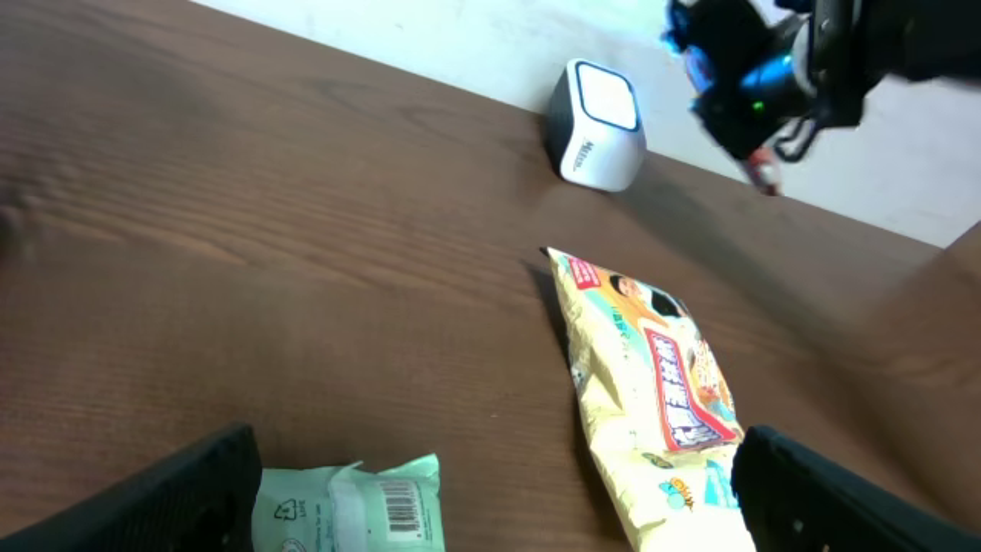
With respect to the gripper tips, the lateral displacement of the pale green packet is 5.8 centimetres left.
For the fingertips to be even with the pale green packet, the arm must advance 6.1 centimetres.
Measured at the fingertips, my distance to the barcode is 13.2 centimetres.
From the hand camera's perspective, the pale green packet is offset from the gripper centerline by 9.2 centimetres down.
